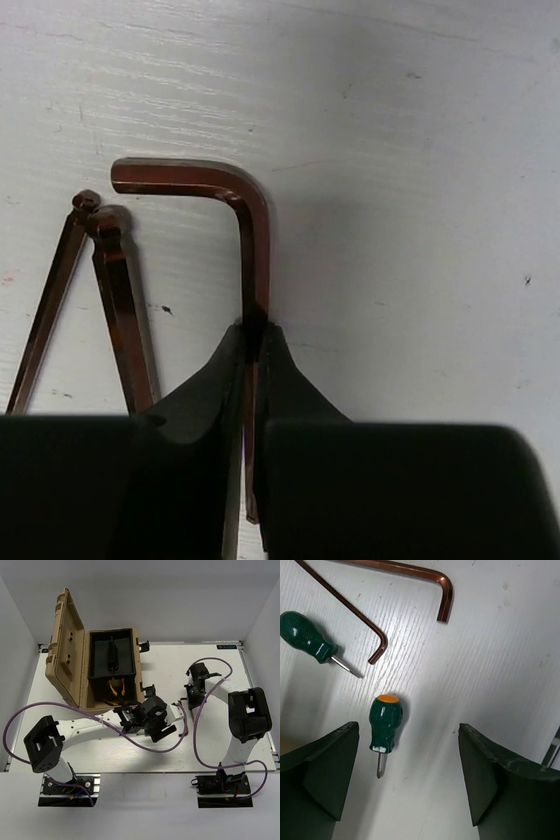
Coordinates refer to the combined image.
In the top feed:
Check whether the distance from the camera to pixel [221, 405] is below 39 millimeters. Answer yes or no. No.
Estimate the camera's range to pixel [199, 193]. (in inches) Its depth is about 4.8 inches.
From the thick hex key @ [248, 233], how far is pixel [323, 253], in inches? Estimated: 0.9 inches.
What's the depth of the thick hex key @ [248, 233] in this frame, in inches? About 5.0 inches.
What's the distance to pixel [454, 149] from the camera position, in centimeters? It's 11.4 centimeters away.
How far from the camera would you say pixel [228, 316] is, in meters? Around 0.146 meters.
